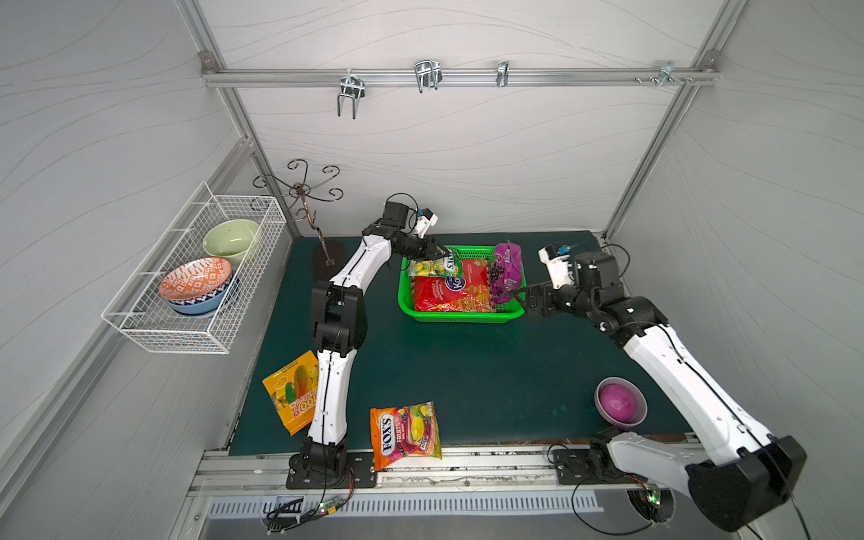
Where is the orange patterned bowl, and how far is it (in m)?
(190, 279), 0.642 m
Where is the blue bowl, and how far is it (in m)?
(207, 302), 0.582 m
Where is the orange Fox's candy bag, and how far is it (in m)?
(398, 433), 0.781 m
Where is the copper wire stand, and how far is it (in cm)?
(298, 191), 90.4 cm
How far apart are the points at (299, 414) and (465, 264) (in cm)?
59.8
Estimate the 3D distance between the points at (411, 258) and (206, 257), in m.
0.472
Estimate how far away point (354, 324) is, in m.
0.602
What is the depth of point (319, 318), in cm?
61.5
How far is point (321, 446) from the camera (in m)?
0.644
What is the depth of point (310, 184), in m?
0.924
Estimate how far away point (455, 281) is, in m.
0.983
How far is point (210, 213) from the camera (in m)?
0.763
